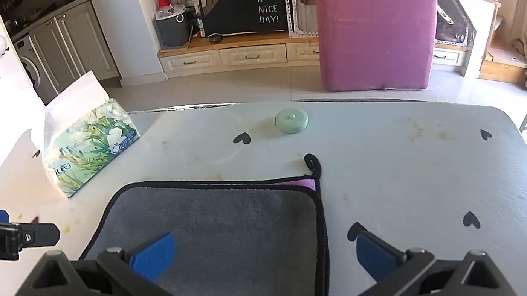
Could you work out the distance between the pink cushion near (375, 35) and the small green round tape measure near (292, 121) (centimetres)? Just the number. 136.7
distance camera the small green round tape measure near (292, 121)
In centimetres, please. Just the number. 42.7
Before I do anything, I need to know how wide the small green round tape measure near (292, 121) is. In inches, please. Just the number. 2.0
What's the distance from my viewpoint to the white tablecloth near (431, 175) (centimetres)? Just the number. 34.2
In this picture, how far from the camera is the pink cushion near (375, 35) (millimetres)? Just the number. 1444
